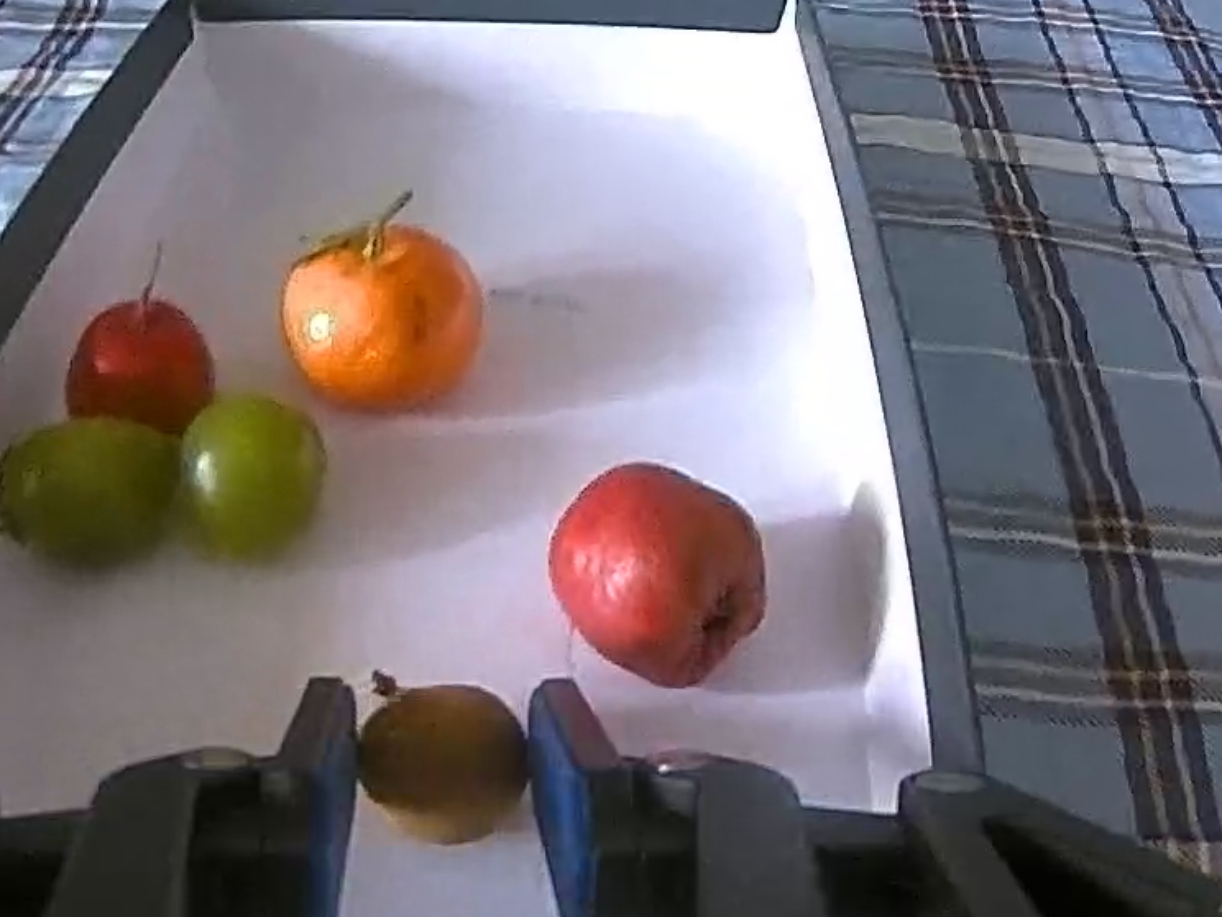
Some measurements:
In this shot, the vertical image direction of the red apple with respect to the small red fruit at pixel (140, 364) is down.
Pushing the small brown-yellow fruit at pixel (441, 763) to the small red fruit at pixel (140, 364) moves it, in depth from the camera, farther
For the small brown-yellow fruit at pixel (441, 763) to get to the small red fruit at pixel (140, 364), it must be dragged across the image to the left.
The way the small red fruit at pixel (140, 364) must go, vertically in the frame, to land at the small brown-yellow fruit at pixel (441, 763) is down.
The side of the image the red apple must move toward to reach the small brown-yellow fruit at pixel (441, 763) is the left.
